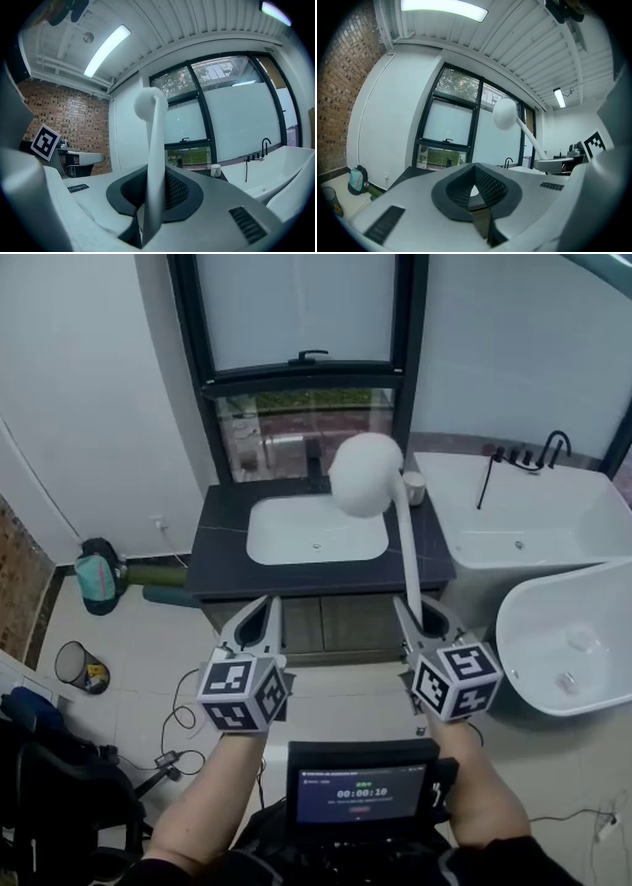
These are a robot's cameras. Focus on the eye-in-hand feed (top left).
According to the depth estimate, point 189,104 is 1.57 m from the camera.
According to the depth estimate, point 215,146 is 1.20 m from the camera.
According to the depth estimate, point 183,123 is 1.60 m from the camera.
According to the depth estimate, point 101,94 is 2.43 m from the camera.
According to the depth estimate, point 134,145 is 1.78 m from the camera.
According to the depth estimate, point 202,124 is 1.41 m from the camera.
